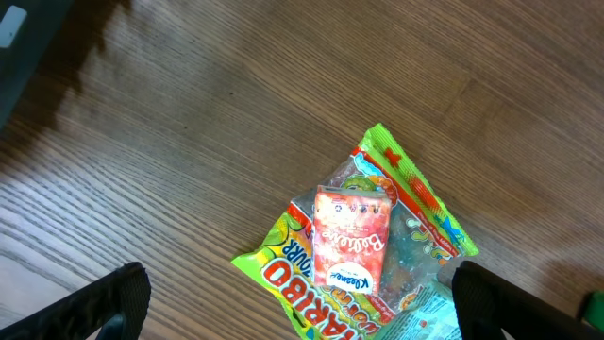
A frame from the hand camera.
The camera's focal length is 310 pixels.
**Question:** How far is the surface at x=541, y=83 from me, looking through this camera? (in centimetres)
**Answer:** 26.4 cm

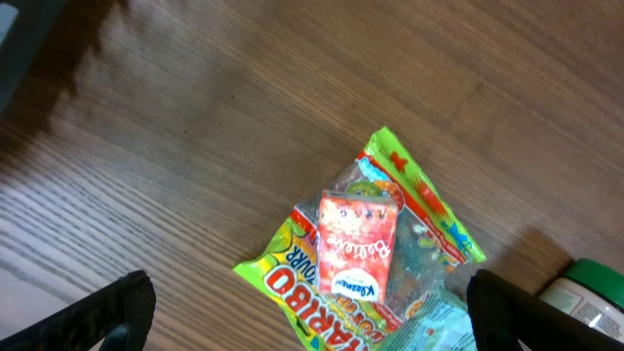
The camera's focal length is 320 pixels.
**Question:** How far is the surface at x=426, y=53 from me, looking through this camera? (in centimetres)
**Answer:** 25.4 cm

